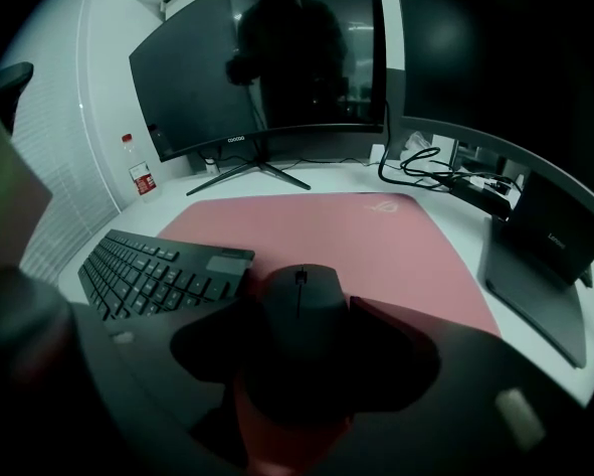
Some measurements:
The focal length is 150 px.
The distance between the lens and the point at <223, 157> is 0.426 meters.
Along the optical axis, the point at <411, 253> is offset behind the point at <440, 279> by 0.027 meters.
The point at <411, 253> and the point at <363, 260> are 0.053 meters apart.
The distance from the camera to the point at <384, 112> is 0.188 meters.
